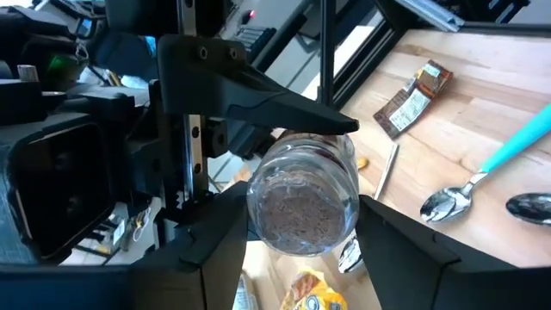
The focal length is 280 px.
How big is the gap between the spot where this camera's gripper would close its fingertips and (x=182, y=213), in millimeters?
72

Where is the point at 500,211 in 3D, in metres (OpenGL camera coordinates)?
(0.229, -0.055, -0.284)

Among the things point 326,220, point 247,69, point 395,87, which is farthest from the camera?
point 395,87

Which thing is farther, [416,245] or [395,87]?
[395,87]

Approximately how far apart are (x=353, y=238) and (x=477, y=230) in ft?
0.467

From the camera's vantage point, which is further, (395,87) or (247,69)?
(395,87)

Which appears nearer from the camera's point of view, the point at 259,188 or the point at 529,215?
the point at 259,188

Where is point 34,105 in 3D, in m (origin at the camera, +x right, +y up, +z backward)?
(-0.089, 0.019, -0.100)

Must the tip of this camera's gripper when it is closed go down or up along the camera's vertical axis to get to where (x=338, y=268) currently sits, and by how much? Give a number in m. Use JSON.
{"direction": "down", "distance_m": 0.126}

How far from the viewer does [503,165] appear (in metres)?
0.303

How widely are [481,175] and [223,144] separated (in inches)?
11.74

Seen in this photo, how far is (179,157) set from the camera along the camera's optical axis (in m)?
0.141

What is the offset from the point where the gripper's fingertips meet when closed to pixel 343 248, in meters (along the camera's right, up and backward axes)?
(0.084, -0.112, -0.291)

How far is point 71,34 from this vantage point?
0.194 m

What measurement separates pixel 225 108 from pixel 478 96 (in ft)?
1.264

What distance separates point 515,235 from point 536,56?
226 millimetres

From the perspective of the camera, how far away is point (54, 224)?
9.9 cm

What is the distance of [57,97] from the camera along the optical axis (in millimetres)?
112

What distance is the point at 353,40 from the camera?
2.191 feet

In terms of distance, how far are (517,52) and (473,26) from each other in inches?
4.00

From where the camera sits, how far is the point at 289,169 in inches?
3.59

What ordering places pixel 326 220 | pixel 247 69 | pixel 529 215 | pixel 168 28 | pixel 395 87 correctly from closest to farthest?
pixel 326 220 → pixel 168 28 → pixel 247 69 → pixel 529 215 → pixel 395 87

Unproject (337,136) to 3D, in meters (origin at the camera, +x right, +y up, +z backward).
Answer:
(0.024, 0.009, -0.114)

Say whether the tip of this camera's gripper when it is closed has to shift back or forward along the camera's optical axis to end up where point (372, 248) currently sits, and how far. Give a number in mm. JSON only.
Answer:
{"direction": "back", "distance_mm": 20}

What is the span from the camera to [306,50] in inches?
69.99

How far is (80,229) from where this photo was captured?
11.1cm

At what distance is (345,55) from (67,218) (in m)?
0.663
